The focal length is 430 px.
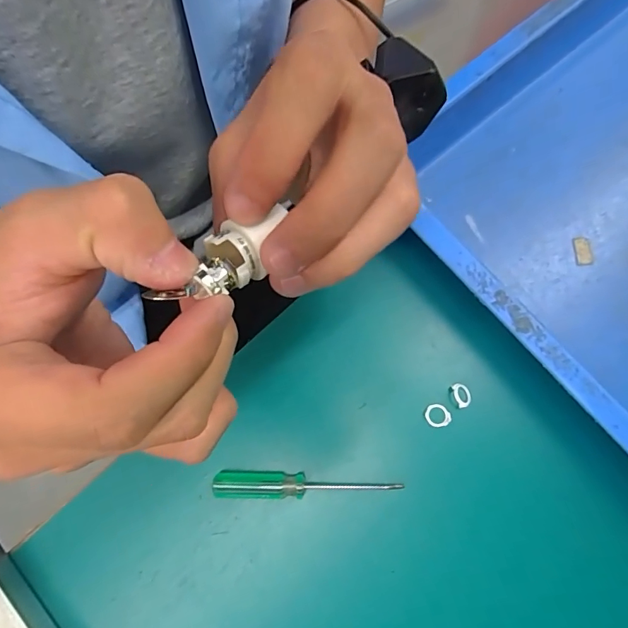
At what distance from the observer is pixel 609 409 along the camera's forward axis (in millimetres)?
238

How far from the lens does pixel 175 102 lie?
0.261 m

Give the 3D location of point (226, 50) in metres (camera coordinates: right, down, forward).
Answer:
(-0.048, -0.146, 0.249)

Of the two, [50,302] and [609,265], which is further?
[609,265]

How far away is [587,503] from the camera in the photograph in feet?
0.898

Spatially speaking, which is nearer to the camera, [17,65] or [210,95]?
[17,65]

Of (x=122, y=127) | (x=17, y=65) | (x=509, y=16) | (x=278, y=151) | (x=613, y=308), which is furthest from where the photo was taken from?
(x=509, y=16)

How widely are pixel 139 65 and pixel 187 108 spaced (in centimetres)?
4.0

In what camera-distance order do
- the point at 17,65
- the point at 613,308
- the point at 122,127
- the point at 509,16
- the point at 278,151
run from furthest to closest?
1. the point at 509,16
2. the point at 613,308
3. the point at 122,127
4. the point at 17,65
5. the point at 278,151

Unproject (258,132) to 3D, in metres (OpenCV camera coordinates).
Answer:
(-0.015, -0.049, 0.121)

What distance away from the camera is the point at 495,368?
29.4 cm

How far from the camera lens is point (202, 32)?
234mm

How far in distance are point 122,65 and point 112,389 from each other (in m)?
0.199

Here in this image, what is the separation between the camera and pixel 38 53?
0.200 m

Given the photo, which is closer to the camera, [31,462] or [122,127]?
[31,462]

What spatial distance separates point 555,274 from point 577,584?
20.4 centimetres

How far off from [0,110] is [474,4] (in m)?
0.995

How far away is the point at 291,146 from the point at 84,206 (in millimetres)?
57

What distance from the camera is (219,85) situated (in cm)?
26.4

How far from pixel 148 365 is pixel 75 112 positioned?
189mm

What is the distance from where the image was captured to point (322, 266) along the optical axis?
13.7cm

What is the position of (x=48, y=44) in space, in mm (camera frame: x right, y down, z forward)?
(-118, -119, 200)

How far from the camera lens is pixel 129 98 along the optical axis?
0.804 ft
